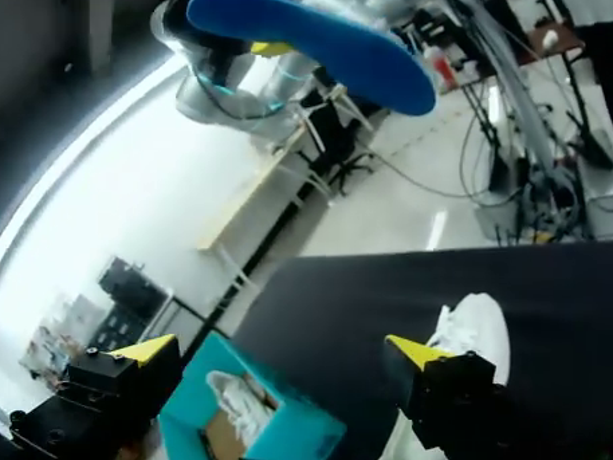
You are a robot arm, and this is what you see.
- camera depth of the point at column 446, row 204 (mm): 1773
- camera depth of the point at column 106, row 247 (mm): 2448
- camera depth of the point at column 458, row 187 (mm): 1786
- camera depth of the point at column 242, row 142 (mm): 3431
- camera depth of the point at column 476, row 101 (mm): 1204
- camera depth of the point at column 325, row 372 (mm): 532
